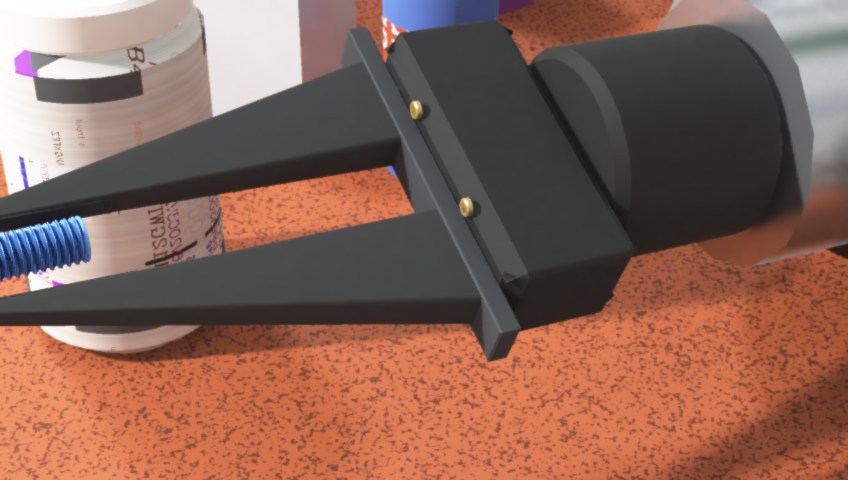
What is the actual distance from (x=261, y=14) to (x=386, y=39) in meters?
0.055

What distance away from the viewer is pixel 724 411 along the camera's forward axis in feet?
1.478

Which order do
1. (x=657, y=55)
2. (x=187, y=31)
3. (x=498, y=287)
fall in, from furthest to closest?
(x=187, y=31) → (x=657, y=55) → (x=498, y=287)

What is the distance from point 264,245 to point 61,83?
101 mm

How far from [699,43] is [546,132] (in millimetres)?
52

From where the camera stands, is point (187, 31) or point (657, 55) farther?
point (187, 31)

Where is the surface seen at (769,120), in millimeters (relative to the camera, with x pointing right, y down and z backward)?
(94, -33, -388)

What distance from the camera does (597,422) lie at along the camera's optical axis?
0.446 m

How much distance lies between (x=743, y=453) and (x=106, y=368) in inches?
8.09

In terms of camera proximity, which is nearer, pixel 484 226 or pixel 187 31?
pixel 484 226

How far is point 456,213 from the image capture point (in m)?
0.368

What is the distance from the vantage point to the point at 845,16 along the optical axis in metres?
0.398

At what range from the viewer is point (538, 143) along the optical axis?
379mm

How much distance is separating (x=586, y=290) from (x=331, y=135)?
0.078 metres

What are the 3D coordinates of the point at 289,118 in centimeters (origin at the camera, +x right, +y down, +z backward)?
(-3.6, -3.2, -37.7)

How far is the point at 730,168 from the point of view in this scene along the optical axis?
385 millimetres

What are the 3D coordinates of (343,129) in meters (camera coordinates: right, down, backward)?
(-0.021, -0.029, -0.378)

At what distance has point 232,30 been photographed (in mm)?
571

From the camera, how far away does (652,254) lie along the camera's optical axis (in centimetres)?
52.3

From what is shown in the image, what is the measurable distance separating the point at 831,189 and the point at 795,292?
11.9 cm

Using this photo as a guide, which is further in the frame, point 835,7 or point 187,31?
point 187,31

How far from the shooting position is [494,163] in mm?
371

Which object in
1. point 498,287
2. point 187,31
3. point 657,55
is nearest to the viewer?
point 498,287
